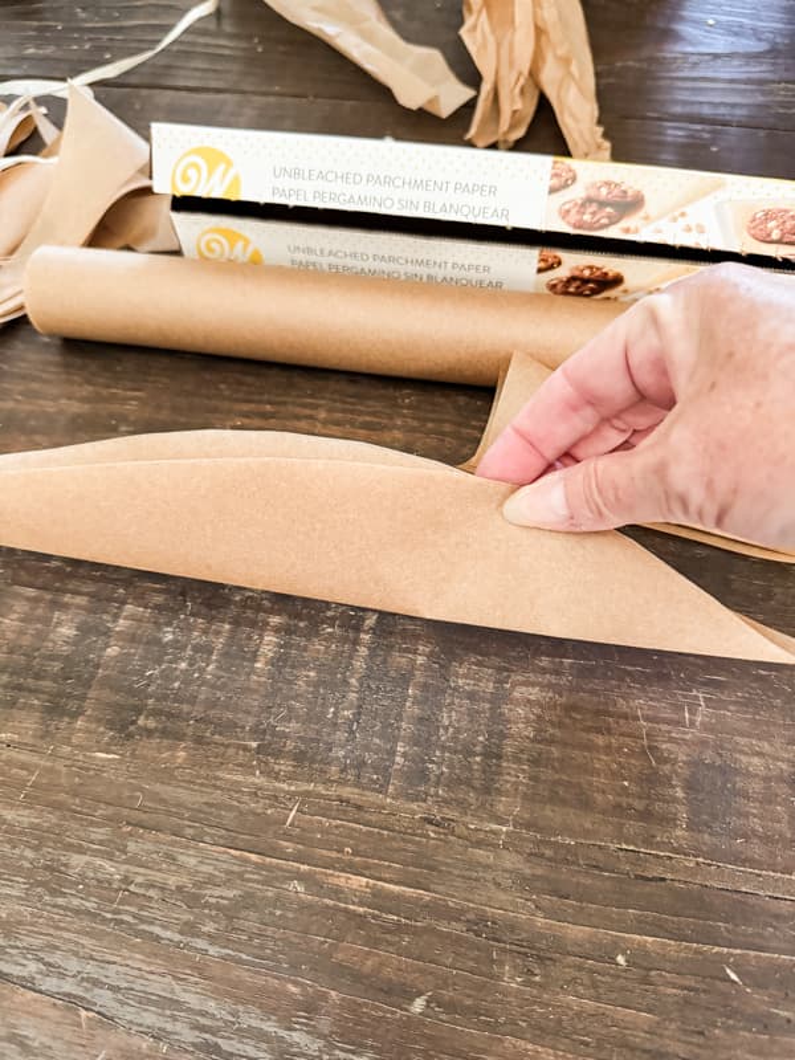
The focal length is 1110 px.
Prompt: Find the depth of the parchment paper roll. [cm]
Response: 53.3 cm

